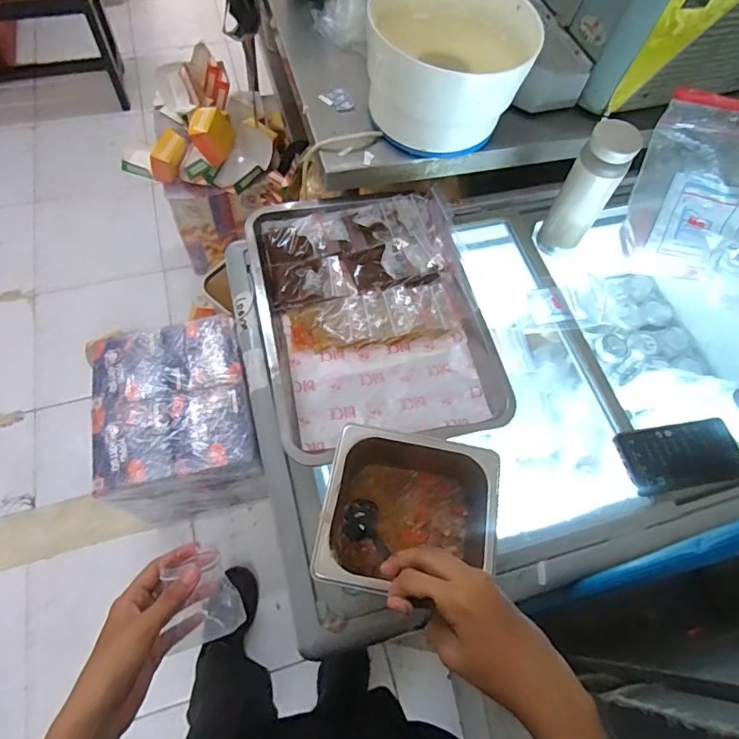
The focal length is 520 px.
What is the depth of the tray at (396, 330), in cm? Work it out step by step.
Opposite edges: (274, 209), (327, 463)
Actual size ≈ 35.6 cm
Apparent size = √((327 - 274)² + (463 - 209)²) = 259 px
Distance from the camera = focal length × actual size / apparent size = 520 × 35.6 / 259 = 71.5 cm
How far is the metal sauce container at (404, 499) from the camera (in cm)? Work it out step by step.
Opposite edges: (321, 508), (498, 508)
Actual size ≈ 18.7 cm
Apparent size = 498 - 321 = 177 px
Distance from the camera = focal length × actual size / apparent size = 520 × 18.7 / 177 = 54.9 cm
